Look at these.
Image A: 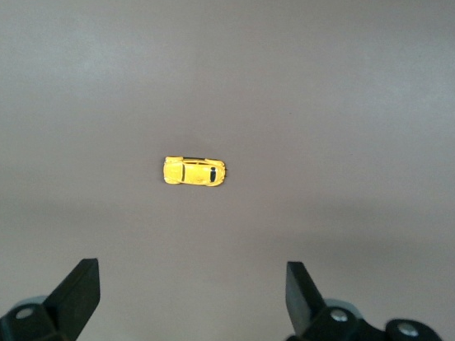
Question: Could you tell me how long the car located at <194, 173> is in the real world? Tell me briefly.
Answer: I'd guess 10.8 cm.

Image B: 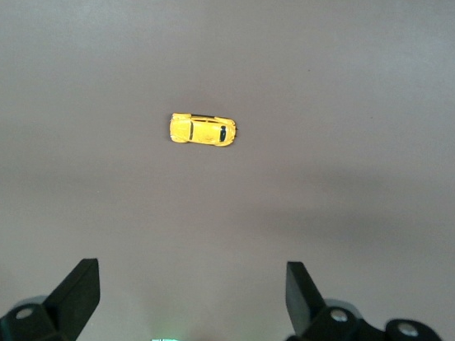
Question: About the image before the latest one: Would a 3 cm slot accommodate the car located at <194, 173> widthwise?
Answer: No.

